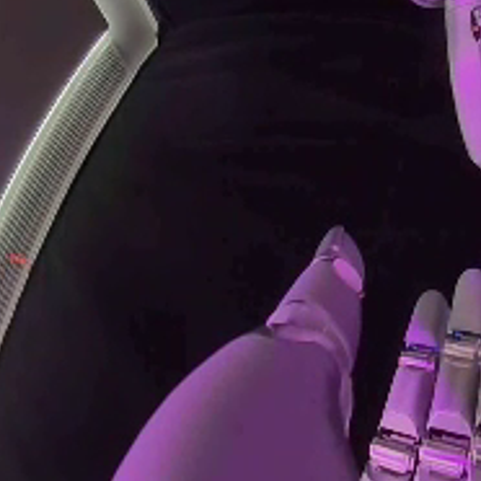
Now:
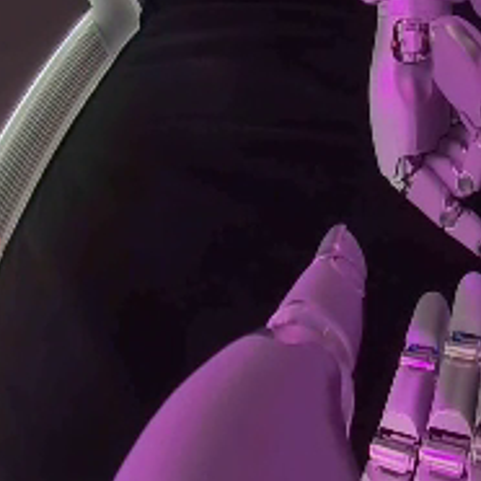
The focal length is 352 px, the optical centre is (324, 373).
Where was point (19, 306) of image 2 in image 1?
[46, 326]
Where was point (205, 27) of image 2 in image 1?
[223, 40]
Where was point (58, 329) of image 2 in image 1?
[86, 349]
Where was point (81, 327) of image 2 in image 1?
[109, 347]
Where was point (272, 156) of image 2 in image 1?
[298, 170]
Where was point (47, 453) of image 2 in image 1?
[78, 473]
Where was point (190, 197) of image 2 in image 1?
[215, 215]
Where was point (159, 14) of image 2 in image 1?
[176, 29]
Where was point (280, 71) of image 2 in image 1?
[302, 82]
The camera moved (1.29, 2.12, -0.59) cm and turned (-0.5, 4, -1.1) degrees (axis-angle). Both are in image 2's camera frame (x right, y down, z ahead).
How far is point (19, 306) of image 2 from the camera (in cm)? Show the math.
Same point in image 1: (46, 326)
Lens distortion: too large to triangulate
Depth by eye ≈ 77.6 cm
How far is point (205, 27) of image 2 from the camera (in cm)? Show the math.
Same point in image 1: (223, 40)
Lens distortion: too large to triangulate
Depth by eye ≈ 89.8 cm
